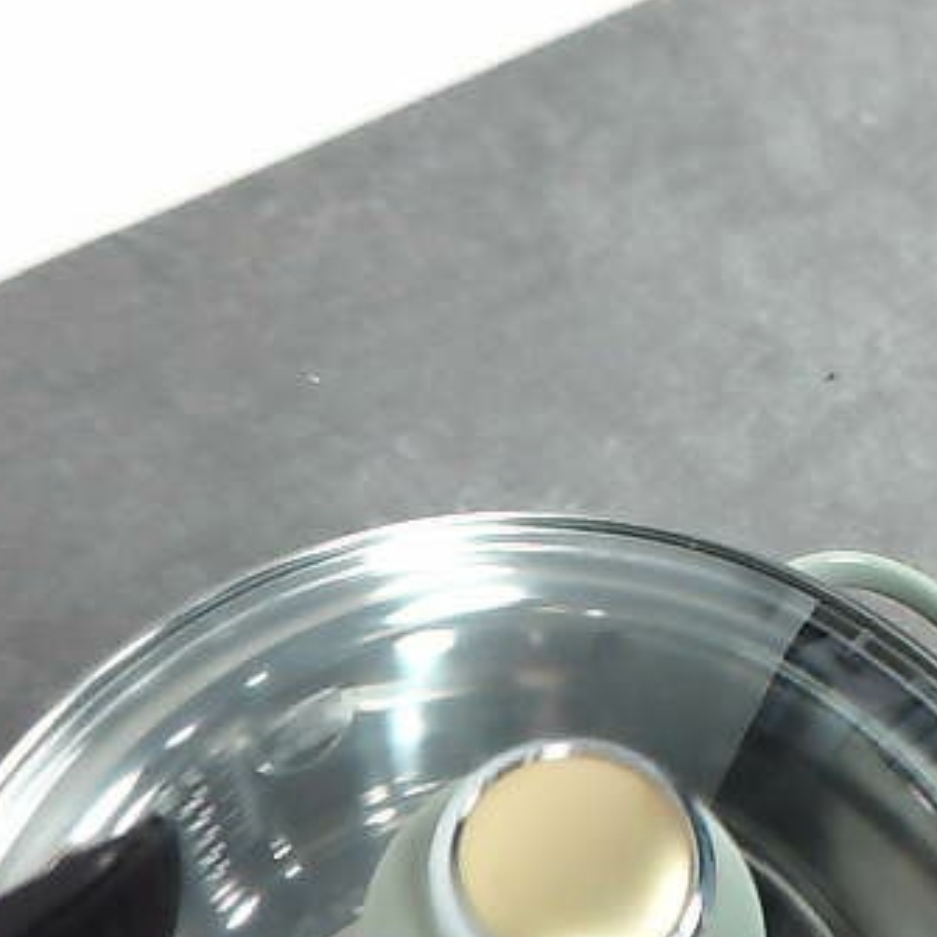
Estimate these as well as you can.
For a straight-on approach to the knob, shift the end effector 0.006 m left and 0.047 m down.
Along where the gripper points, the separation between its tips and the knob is 0.051 m.
